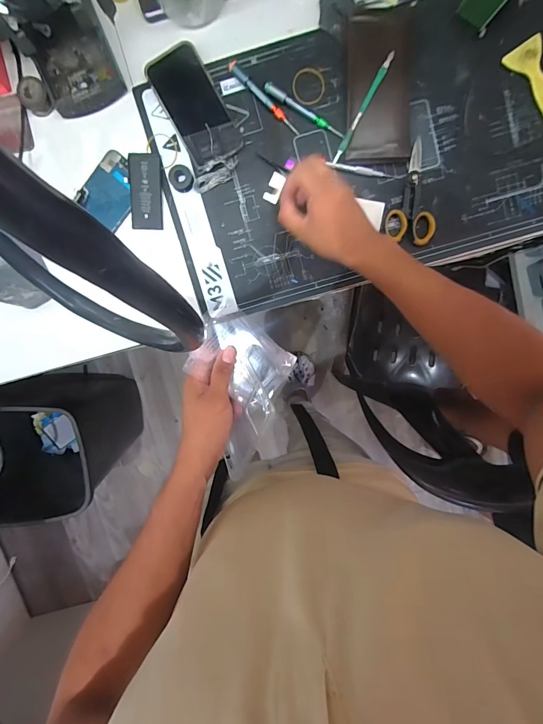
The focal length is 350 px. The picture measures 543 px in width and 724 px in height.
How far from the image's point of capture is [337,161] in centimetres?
46.9

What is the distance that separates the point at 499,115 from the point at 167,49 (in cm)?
45.6

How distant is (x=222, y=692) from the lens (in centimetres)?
17.9

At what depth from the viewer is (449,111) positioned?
0.476 meters

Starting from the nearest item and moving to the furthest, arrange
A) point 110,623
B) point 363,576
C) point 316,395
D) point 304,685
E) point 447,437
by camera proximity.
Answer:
point 304,685 → point 363,576 → point 110,623 → point 447,437 → point 316,395

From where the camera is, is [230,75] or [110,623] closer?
[110,623]

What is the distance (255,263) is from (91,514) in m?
1.294

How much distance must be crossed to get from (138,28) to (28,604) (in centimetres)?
182.0

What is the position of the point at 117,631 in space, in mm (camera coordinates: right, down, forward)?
(-142, 249, 323)

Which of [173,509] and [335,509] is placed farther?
[173,509]

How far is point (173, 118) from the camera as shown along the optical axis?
46.4 cm

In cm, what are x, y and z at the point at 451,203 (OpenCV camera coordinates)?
(25.6, -22.6, 49.6)

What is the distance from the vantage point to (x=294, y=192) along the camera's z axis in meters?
0.428

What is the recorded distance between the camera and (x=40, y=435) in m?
1.204

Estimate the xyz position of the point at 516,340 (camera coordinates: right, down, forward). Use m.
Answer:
(0.219, -0.019, 0.311)

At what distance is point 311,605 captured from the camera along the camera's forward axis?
0.212 meters

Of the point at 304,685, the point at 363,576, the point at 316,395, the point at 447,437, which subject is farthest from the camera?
the point at 316,395

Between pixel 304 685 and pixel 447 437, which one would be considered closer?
pixel 304 685

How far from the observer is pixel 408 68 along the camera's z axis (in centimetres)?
46.5

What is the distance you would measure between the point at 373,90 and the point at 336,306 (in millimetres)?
853

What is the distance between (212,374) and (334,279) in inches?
8.91

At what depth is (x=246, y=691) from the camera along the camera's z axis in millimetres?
177
